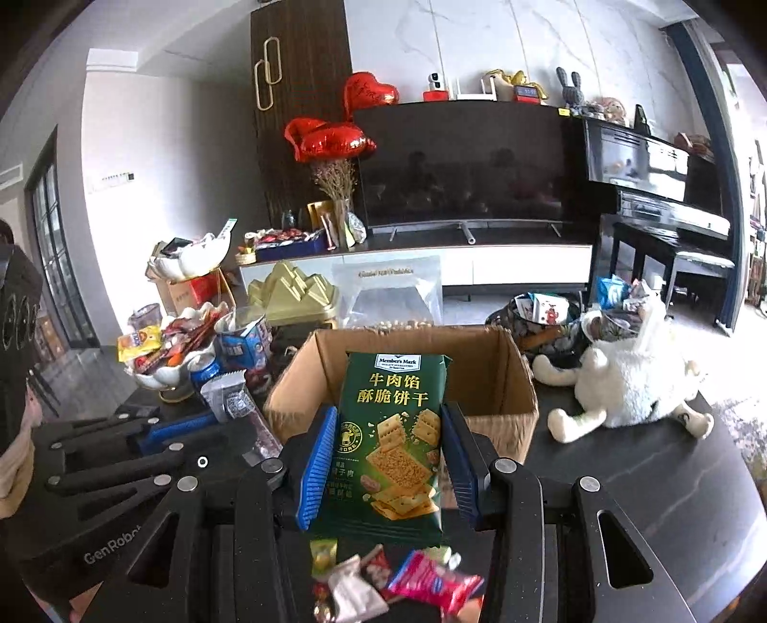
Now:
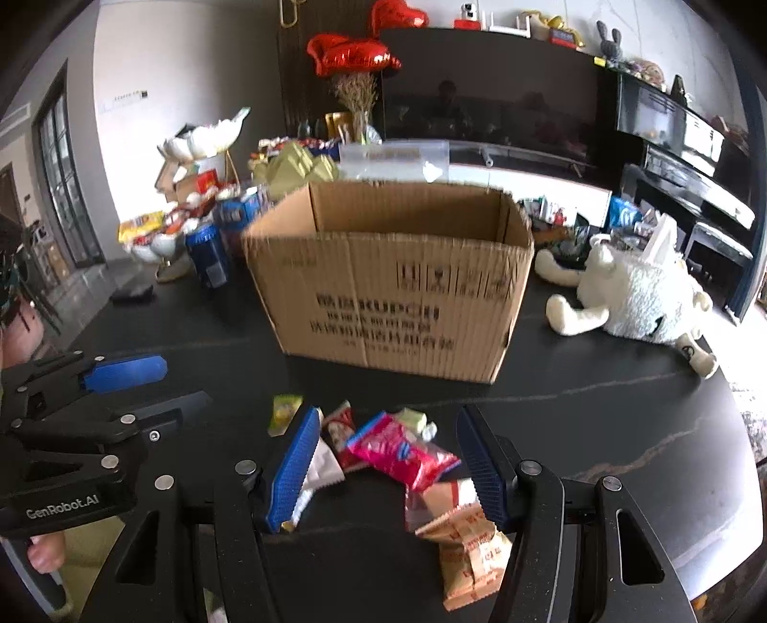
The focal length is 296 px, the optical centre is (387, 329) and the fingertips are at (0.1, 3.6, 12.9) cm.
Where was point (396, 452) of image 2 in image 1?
[430, 588]
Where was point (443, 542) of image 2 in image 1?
out of view
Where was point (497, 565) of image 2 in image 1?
out of view
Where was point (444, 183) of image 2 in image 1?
[444, 321]
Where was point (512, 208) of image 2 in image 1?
[512, 350]
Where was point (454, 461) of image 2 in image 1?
[478, 581]
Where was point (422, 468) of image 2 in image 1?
[454, 596]
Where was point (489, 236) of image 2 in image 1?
[490, 377]
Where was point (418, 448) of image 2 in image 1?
[448, 580]
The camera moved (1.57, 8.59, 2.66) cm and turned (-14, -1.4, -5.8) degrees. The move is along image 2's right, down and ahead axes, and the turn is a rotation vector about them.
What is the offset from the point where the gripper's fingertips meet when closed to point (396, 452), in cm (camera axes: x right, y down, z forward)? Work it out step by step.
In image 1: (430, 588)
Lens distortion: too large to triangulate
Estimated depth ~ 20.0 cm
Right of the camera ~ 0.6 cm
Down from the camera ~ 8.8 cm
Offset = (right, down, depth) - fingertips = (0.6, 8.8, 20.0) - (0.1, 3.6, 12.9) = (0.5, 5.2, 7.1) cm
Would closing now pinch that exact spot? no
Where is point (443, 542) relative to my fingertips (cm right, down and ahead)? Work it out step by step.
In image 1: out of view, so can't triangulate
Estimated depth ~ 15.1 cm
Right of the camera ~ 3.5 cm
Down from the camera ~ 13.6 cm
Offset = (right, down, depth) - fingertips = (3.5, 13.6, 15.1) - (0.1, 3.6, 12.9) = (3.4, 10.0, 2.2) cm
Would closing now pinch that exact spot? no
